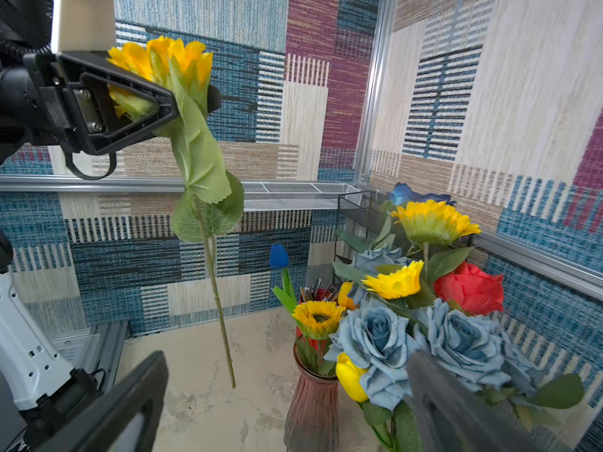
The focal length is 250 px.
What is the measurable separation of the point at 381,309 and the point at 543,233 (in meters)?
0.387

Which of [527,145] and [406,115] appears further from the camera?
[406,115]

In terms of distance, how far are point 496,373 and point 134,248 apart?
771 millimetres

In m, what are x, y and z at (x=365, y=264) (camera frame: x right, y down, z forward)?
(0.094, 0.053, 0.382)

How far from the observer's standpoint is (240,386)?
0.595 meters

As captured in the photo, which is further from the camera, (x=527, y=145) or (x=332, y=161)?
(x=332, y=161)

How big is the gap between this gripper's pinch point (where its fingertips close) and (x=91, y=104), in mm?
216

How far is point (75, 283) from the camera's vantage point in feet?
2.096

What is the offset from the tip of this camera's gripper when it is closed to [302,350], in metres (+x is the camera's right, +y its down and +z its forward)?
(0.004, 0.148, 0.343)

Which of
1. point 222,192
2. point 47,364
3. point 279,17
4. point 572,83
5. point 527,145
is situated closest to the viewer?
point 222,192

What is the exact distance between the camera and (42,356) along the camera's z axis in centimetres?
36.8

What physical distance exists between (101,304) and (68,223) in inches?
9.15

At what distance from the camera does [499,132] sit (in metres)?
0.514

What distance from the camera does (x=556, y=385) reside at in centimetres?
26.1

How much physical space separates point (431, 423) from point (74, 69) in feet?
0.911

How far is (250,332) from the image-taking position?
0.750m

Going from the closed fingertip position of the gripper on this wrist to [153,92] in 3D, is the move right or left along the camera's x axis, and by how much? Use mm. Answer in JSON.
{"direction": "left", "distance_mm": 102}

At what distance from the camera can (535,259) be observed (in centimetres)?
45.7

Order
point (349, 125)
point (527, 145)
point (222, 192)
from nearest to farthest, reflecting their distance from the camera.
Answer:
1. point (222, 192)
2. point (527, 145)
3. point (349, 125)

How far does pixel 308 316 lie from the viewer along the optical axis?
1.454ft

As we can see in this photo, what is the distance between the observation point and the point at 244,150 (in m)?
0.707

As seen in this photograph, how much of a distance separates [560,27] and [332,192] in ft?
1.824

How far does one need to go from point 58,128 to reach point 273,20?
2.003 ft

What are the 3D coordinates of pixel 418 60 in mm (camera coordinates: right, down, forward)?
(294, -391, 656)

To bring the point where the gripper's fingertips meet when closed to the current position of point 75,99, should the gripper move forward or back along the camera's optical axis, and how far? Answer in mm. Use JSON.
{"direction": "forward", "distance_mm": 77}

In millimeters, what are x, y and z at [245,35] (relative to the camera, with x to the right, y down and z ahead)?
(-138, -436, 613)

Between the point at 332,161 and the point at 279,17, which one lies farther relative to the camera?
the point at 332,161
